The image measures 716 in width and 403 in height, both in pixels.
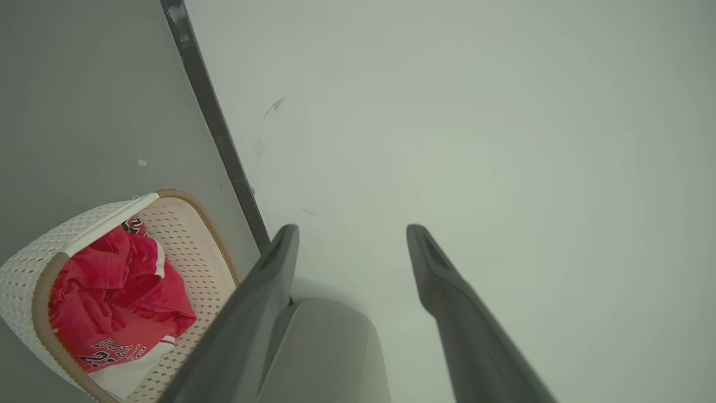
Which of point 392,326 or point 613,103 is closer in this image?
point 613,103

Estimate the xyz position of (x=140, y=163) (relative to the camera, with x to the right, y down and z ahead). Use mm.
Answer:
(-359, -56, 446)

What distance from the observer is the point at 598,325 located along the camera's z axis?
2.202 feet

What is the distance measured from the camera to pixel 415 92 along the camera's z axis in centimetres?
49.3

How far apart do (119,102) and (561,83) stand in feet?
2.322

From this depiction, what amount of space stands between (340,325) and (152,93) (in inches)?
25.18

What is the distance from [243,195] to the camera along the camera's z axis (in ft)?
2.231

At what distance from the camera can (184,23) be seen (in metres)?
0.496

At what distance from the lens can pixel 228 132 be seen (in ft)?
1.973

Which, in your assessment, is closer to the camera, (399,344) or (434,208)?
(434,208)

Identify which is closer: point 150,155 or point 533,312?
point 150,155

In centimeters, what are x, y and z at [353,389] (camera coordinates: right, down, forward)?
(-0.6, 40.8, 57.5)

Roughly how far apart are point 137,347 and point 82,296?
0.083 meters

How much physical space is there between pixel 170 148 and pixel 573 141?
73.4cm

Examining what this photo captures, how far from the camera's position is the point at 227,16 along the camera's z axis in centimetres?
48.1

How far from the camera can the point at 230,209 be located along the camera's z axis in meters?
0.661

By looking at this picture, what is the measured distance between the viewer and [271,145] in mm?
601
